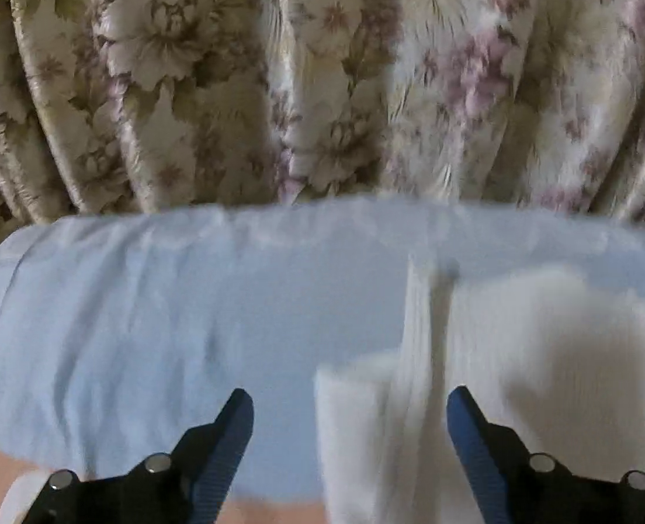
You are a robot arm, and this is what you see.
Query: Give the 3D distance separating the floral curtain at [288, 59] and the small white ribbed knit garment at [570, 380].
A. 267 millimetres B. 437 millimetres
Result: B
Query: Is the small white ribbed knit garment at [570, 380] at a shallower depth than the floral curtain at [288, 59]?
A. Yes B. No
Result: A
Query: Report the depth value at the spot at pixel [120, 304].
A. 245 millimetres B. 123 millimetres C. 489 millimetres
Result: A
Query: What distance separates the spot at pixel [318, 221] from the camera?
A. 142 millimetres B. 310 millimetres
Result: B
